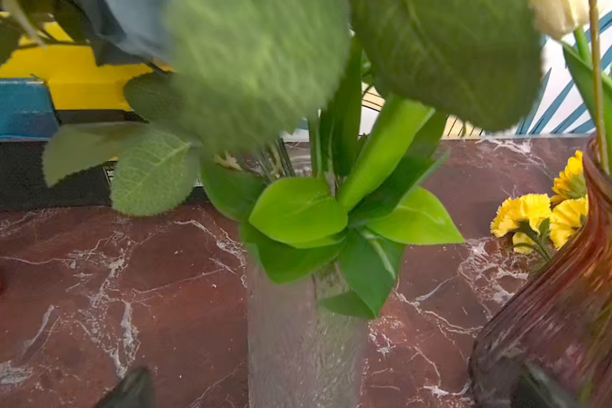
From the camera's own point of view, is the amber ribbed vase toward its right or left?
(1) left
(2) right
2
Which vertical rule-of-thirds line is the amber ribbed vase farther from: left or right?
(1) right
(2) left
2
